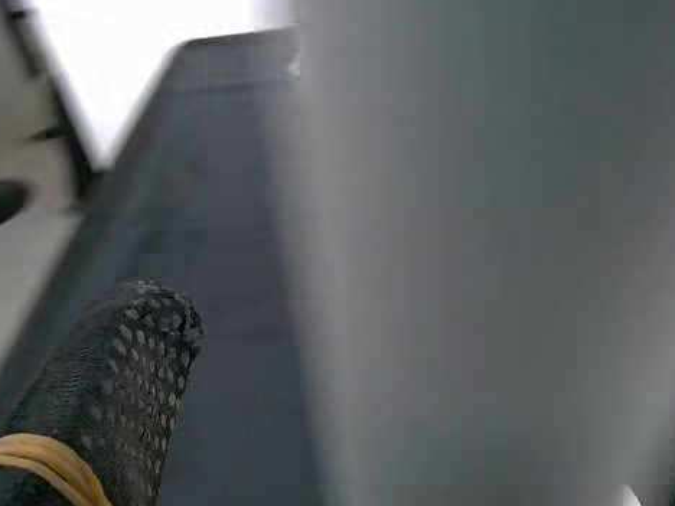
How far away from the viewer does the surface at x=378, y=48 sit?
6.9 cm

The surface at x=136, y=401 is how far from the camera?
7.2 cm

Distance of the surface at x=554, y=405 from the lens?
6.7 cm

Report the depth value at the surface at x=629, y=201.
7.1 cm

